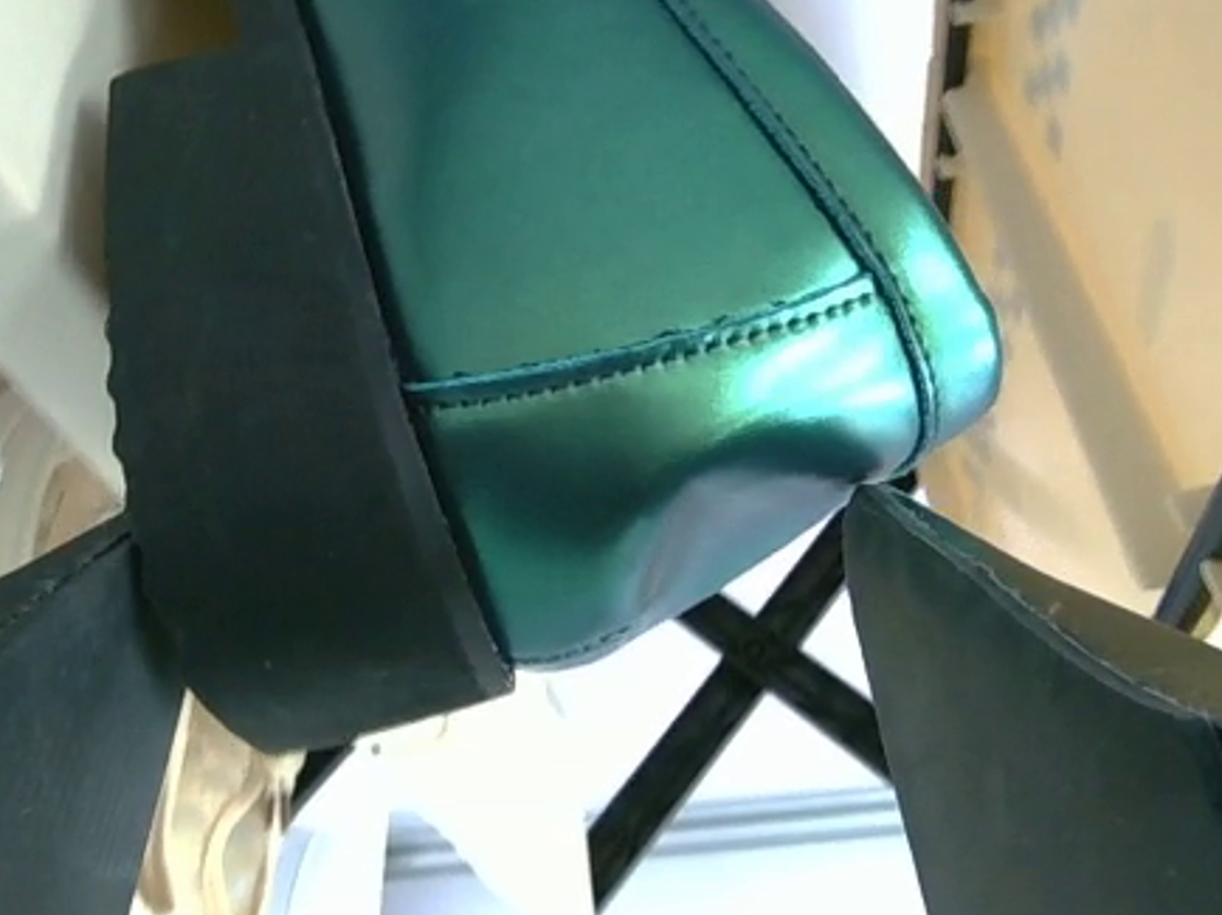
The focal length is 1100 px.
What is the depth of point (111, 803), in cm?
11.5
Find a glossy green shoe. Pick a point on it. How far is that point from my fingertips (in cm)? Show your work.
Where the fingertips would meet: at (522, 515), depth ≈ 14.9 cm
Glossy green shoe: at (536, 288), depth ≈ 12.4 cm
Ahead = object depth − fingertip depth = 12.4 − 14.9 = -2.5 cm
Right of the fingertips ≈ 0.1 cm
Down from the fingertips ≈ -2.9 cm
Total distance = √(ahead² + right² + down²) = √((-2.5)² + 0.1² + (-2.9)²) = 3.8 cm
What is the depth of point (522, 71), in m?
0.13
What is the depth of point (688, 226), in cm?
12.4
